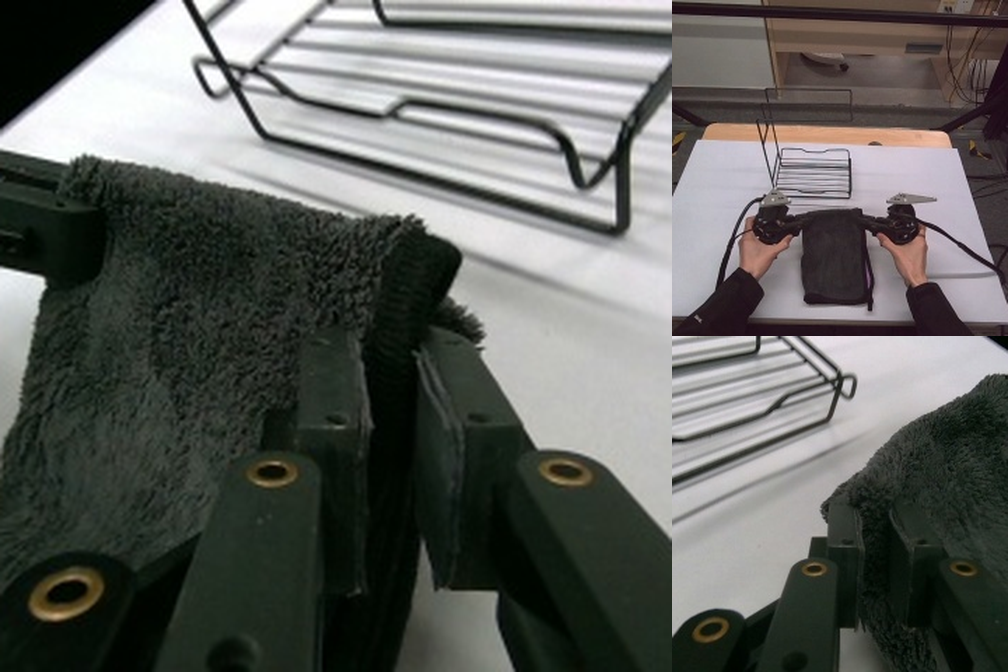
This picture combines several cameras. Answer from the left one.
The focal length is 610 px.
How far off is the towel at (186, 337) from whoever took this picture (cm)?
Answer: The estimated depth of the towel at (186, 337) from the camera is 15.9 cm.
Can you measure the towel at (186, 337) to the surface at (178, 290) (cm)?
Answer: The distance from the towel at (186, 337) to the surface at (178, 290) is 1.4 cm.
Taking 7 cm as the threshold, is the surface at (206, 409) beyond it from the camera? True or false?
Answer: True.
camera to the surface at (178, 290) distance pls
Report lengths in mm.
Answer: The camera sees the surface at (178, 290) at a depth of 162 mm.
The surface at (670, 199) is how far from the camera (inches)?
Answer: The distance from the camera to the surface at (670, 199) is 8.1 in.
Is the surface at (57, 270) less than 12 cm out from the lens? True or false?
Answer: False.
